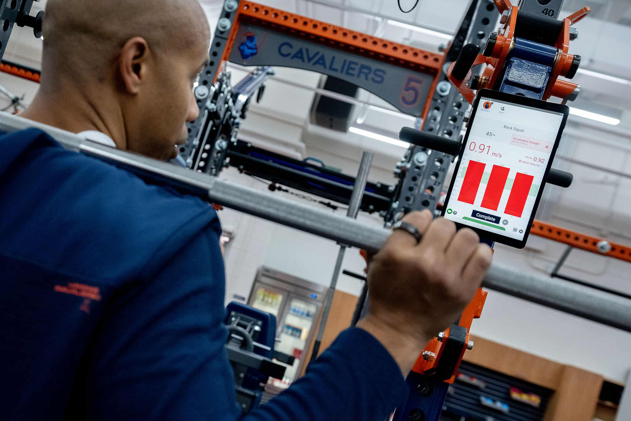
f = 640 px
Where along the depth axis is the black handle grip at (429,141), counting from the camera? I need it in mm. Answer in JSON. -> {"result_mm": 1103}
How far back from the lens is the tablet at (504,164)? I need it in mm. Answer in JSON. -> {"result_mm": 1059}
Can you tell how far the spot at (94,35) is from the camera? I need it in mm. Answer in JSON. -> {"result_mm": 777}
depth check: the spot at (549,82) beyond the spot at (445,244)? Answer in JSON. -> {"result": true}
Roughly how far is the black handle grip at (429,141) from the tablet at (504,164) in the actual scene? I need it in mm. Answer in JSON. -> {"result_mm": 131}
